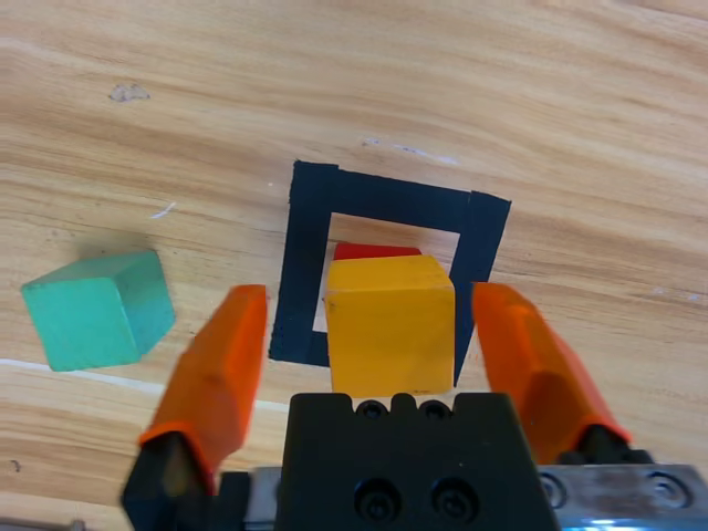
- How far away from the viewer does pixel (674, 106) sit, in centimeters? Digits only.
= 19.0
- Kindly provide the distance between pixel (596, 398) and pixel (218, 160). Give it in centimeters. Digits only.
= 17.4
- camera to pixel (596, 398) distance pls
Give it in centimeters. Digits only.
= 9.8
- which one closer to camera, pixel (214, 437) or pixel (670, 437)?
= pixel (214, 437)
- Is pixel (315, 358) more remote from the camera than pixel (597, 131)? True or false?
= True.
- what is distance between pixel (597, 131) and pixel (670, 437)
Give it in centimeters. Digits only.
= 18.0
